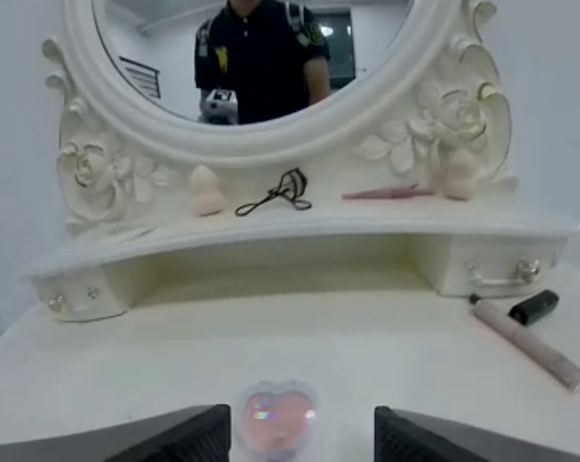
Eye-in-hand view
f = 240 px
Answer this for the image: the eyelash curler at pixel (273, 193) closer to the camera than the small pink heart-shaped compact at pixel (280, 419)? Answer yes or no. No.
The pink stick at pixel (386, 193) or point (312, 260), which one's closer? the pink stick at pixel (386, 193)
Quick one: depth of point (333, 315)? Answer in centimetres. It's 22.5 cm away.
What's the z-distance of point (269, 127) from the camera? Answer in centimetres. It's roughly 28.5 cm from the lens.
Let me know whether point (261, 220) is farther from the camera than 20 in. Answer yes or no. No.
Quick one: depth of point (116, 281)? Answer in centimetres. 26.6 cm from the camera.
